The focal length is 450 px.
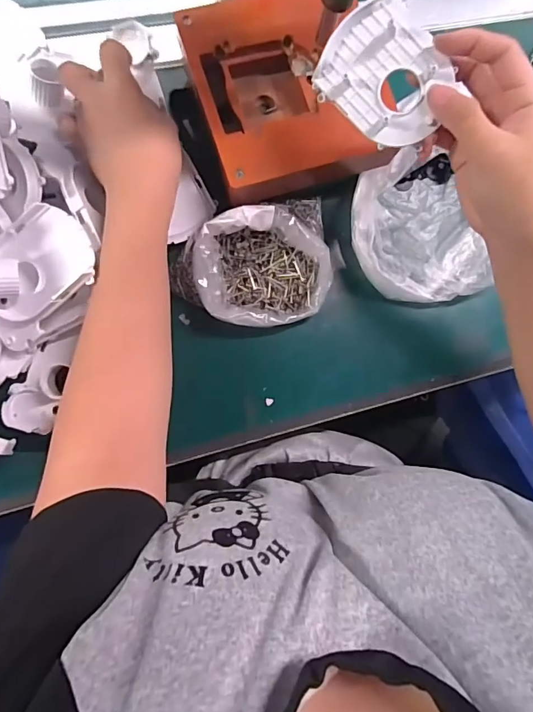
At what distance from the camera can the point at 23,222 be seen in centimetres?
32.4

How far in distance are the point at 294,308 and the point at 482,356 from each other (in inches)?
7.32

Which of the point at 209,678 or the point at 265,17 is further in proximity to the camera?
the point at 265,17

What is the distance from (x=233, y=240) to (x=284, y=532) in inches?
8.98

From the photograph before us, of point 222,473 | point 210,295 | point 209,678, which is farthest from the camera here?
point 222,473

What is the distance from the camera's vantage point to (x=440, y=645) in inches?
8.80

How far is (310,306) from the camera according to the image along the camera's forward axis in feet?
1.257

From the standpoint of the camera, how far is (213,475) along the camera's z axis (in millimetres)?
438

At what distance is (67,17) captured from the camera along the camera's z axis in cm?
39.0

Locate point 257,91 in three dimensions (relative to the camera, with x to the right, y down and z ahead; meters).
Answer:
(-0.007, -0.228, 0.361)

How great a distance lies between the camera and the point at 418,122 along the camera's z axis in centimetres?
25.9

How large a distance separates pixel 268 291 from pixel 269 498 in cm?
16.4

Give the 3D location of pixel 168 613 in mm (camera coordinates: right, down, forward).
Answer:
(-45, 121, 233)

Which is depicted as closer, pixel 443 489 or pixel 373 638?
pixel 373 638

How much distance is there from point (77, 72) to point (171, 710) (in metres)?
0.382

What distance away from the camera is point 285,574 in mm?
263

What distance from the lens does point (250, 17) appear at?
0.332m

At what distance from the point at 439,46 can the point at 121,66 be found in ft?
0.718

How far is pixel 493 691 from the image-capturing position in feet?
0.662

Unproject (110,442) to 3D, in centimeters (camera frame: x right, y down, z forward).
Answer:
(-9.9, 5.4, 30.5)

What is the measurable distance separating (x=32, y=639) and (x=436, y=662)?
0.181 m

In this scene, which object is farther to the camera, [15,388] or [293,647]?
[15,388]

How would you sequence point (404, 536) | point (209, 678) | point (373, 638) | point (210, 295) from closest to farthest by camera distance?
point (209, 678) < point (373, 638) < point (404, 536) < point (210, 295)
